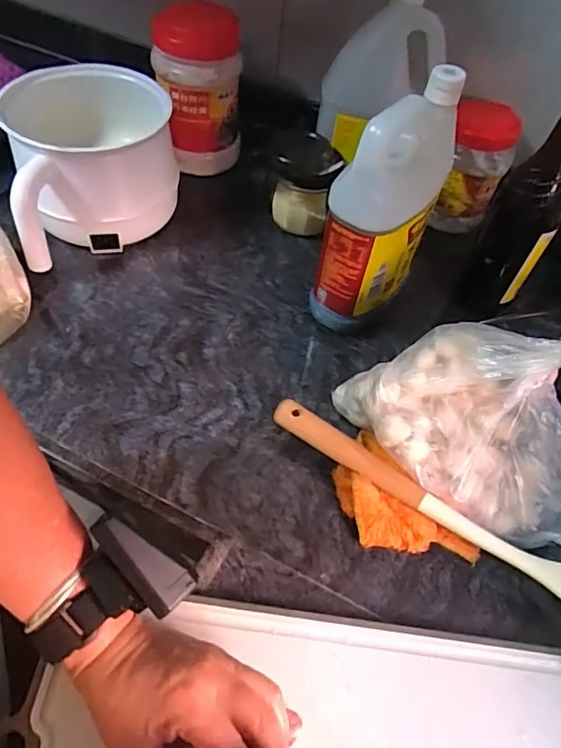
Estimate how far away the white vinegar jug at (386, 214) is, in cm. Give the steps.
Edge pixels: (441, 64), (333, 330)
Real span ≈ 27.7 cm
Span in the image = √((441 - 333)² + (330 - 64)²) = 287 px
Focal length ≈ 520 px
Depth = focal length × real span / span in the image = 520 × 27.7 / 287 = 50.2 cm
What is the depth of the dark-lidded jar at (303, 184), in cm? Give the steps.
Edge pixels: (305, 131), (305, 237)
Real span ≈ 12.9 cm
Span in the image = 237 - 131 = 106 px
Depth = focal length × real span / span in the image = 520 × 12.9 / 106 = 63.3 cm
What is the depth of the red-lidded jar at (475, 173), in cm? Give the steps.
Edge pixels: (494, 102), (461, 233)
Real span ≈ 16.2 cm
Span in the image = √((494 - 461)² + (233 - 102)²) = 135 px
Depth = focal length × real span / span in the image = 520 × 16.2 / 135 = 62.4 cm
